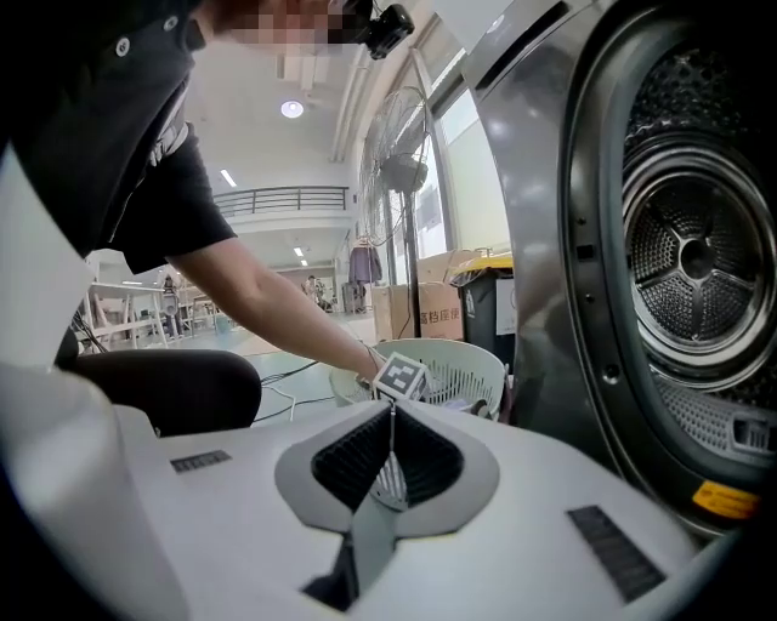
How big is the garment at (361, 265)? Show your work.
Actual size ≈ 57.9 cm
Opposite edges: (350, 265), (380, 265)
Apparent size = 380 - 350 = 30 px
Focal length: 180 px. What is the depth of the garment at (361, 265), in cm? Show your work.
Distance from the camera = focal length * actual size / apparent size = 180 * 57.9 / 30 = 347.4 cm
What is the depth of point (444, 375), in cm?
49.5
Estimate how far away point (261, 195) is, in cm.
376.2
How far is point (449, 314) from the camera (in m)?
1.175
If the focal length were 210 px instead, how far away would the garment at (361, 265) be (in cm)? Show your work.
Distance from the camera = focal length * actual size / apparent size = 210 * 57.9 / 30 = 405.3 cm
